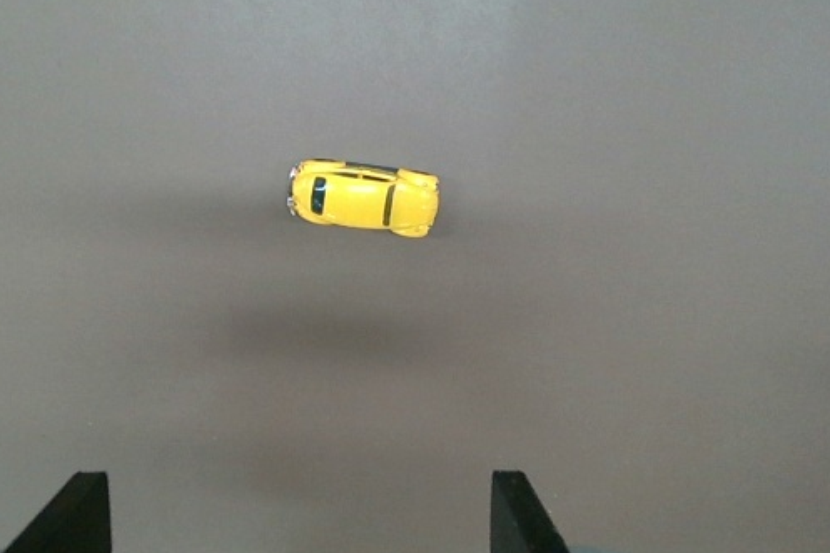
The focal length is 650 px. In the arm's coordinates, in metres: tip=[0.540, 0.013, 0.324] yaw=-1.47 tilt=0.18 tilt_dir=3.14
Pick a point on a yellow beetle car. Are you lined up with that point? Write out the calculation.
Yellow beetle car: pixel (329, 191)
Going straight down, the gripper lands at: (337, 214)
Gap right in the picture ≈ -0.004 m
Gap up in the picture ≈ 0.016 m
Picture right, in the arm's axes = (cos(yaw), sin(yaw)) = (cos(-1.47), sin(-1.47)) = (0.101, -0.995)
Picture up, in the arm's axes = (-sin(yaw), cos(yaw)) = (0.995, 0.101)
Move = gap right × picture right + gap up × picture up = -0.004 × (0.101, -0.995) + 0.016 × (0.995, 0.101) = (0.016, 0.006) m
Target = tip + move = (0.540, 0.013) + (0.016, 0.006) = (0.556, 0.019) m
Distance to move = √(0.016² + 0.006²) = 0.017 m
Lined up (within 0.02 m)? 0.017 < 0.02, so yes
